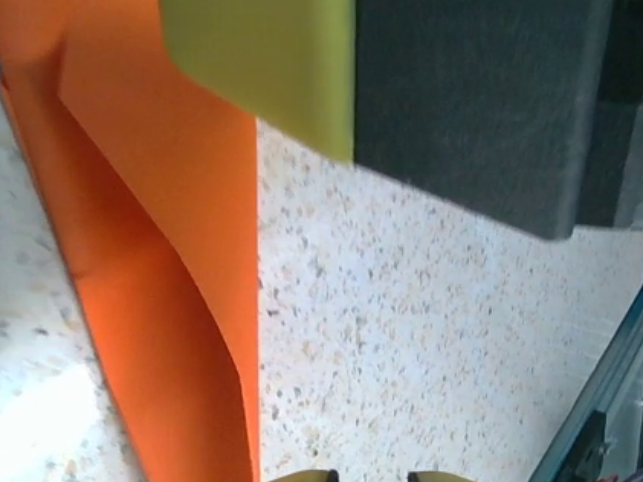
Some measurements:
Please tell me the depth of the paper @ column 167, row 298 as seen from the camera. It's roughly 13.3 cm from the lens.
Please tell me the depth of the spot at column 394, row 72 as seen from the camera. It's roughly 7.5 cm from the lens.
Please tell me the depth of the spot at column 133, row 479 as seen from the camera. It's roughly 13.5 cm from the lens.
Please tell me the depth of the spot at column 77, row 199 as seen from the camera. It's roughly 11.5 cm from the lens.
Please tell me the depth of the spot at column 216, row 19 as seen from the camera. It's roughly 8.9 cm from the lens.
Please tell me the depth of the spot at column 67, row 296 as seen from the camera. It's roughly 11.8 cm from the lens.
